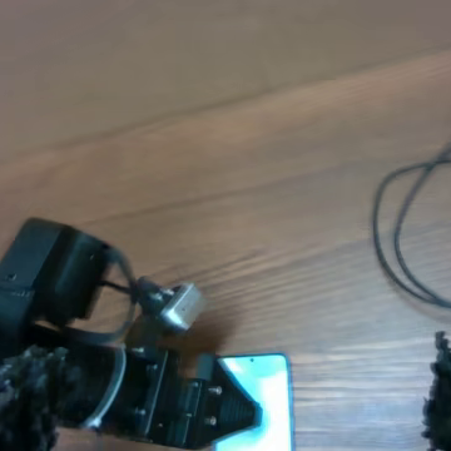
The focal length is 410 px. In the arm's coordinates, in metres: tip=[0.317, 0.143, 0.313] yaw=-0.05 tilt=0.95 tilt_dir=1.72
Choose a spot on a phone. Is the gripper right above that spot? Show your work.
Phone: at (259, 371)
Spot straight below the gripper: (348, 424)
Gap right in the image ≈ -0.082 m
Gap up in the image ≈ 0.048 m
Image right, in the arm's axes = (cos(yaw), sin(yaw)) = (cos(-0.05), sin(-0.05)) = (0.999, -0.050)
Image up, in the arm's axes = (-sin(yaw), cos(yaw)) = (0.050, 0.999)
Move = gap right × image right + gap up × image up = -0.082 × (0.999, -0.050) + 0.048 × (0.050, 0.999) = (-0.080, 0.052) m
Target = tip + move = (0.317, 0.143) + (-0.080, 0.052) = (0.237, 0.195) m
Length of the move = √((-0.080)² + 0.052²) = 0.095 m
Lined up (within 0.02 m)? 0.095 ≥ 0.02, so no
